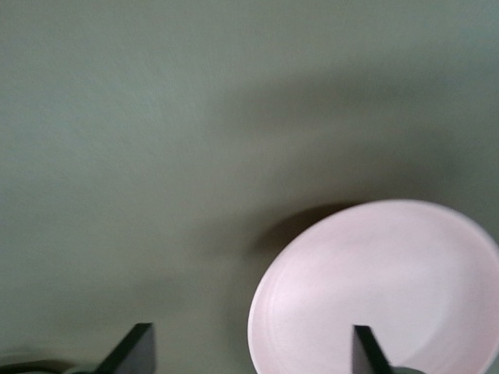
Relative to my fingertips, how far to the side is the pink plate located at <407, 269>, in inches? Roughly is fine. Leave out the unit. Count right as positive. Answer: +4
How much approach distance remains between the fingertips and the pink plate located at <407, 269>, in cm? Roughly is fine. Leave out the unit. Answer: 12
